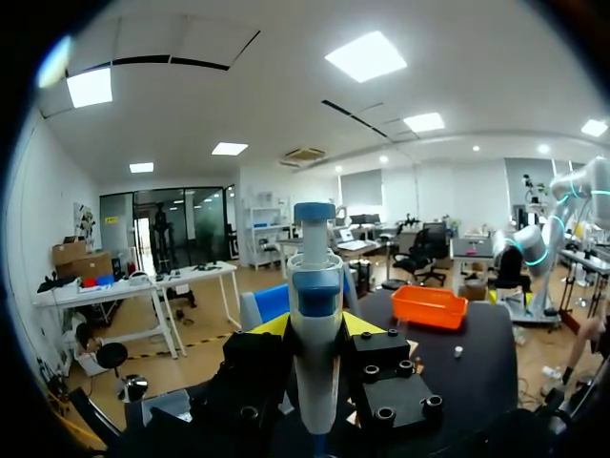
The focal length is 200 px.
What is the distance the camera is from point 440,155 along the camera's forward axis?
385.6cm

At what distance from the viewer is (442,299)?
26.42 inches

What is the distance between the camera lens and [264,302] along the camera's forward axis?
0.355m

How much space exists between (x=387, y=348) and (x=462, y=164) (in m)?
5.609

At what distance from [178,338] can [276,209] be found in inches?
165.18

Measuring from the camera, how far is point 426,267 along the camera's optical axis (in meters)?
3.338

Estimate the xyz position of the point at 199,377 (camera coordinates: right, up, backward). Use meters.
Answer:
(-0.924, -1.102, -1.138)

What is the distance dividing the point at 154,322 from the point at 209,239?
147.65 inches

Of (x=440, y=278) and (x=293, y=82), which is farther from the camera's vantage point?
(x=440, y=278)

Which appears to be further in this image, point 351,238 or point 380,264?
point 380,264

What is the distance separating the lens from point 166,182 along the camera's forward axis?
4309mm

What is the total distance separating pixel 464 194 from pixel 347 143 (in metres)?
3.163

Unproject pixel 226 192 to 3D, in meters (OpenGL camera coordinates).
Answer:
(-2.724, 1.435, -5.667)

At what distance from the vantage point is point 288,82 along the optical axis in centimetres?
168.7

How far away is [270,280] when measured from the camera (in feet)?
12.553

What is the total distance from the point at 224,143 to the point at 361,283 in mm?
3329

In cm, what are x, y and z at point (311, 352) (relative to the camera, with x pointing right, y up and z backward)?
(-0.2, -5.4, -8.7)

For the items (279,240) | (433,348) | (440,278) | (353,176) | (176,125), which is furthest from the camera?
(353,176)

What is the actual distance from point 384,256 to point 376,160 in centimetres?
245.1

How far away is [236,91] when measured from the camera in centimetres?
168.9

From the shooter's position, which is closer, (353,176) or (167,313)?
(167,313)

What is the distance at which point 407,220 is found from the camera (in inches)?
170.06

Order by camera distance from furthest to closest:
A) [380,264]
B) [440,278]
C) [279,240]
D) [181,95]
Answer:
[380,264], [279,240], [440,278], [181,95]
